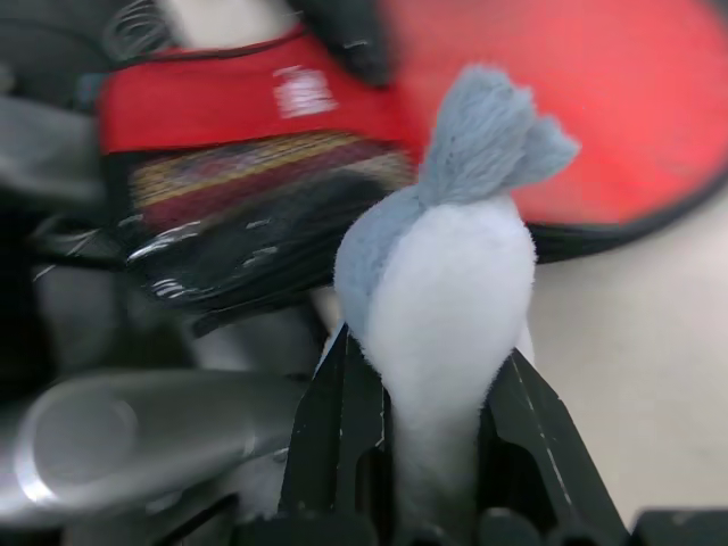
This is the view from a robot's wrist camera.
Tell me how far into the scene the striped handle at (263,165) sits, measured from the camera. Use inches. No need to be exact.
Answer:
7 inches.
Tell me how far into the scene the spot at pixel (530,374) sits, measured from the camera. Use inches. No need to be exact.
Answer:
3 inches.
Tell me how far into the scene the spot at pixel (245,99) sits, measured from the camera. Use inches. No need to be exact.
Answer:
8 inches.
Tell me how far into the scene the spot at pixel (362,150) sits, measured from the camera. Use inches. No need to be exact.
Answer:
7 inches.
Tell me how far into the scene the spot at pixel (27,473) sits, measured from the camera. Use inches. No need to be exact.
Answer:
11 inches.
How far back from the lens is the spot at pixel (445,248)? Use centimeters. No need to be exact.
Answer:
6 centimeters.
